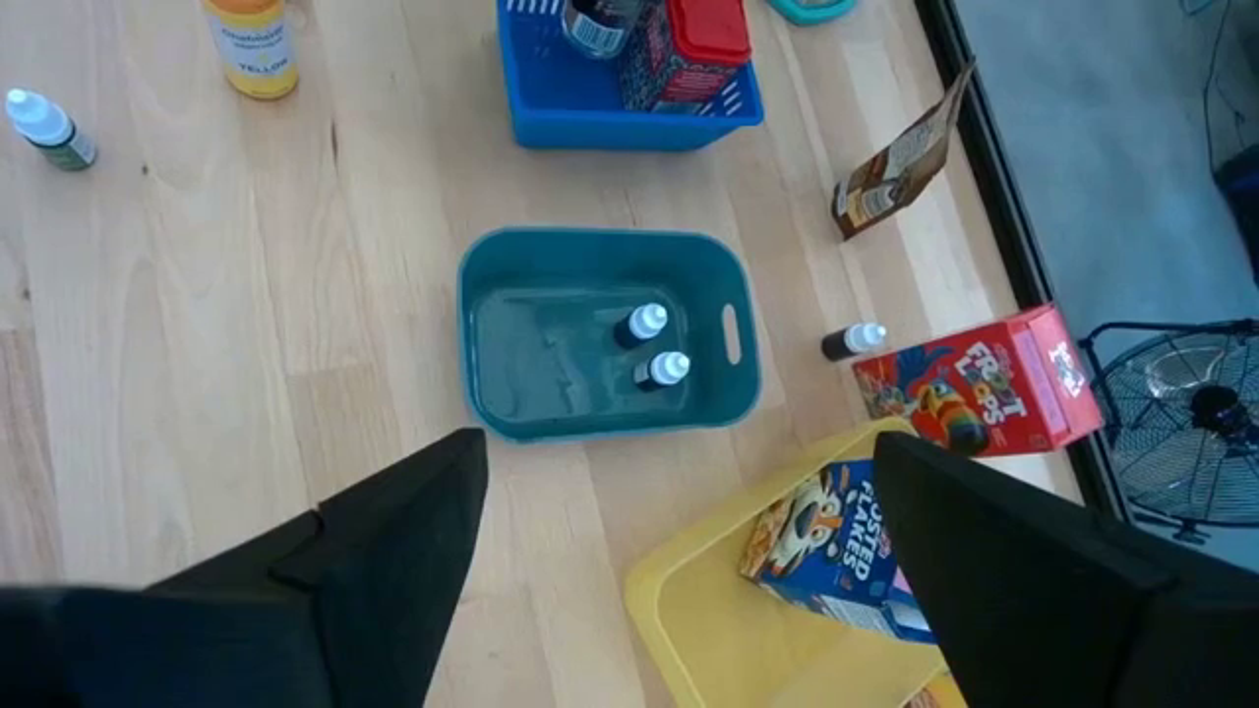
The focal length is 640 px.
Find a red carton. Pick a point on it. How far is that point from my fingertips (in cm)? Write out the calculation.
Where the fingertips would meet: at (689, 459), depth ≈ 10.9 cm
Red carton: at (986, 386), depth ≈ 34.9 cm
Ahead = object depth - fingertip depth = 34.9 - 10.9 = 24.0 cm
Right of the fingertips ≈ 18.6 cm
Down from the fingertips ≈ 0.1 cm
Total distance = √(ahead² + right² + down²) = √(24.0² + 18.6² + 0.1²) = 30.4 cm
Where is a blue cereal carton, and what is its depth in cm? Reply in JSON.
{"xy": [819, 559], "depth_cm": 31.7}
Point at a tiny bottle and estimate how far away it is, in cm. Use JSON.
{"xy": [636, 331], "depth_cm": 35.2}
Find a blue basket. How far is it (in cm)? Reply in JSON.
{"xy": [571, 117], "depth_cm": 34.3}
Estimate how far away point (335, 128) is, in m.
0.349
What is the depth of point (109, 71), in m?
0.315
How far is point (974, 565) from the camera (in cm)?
8.0
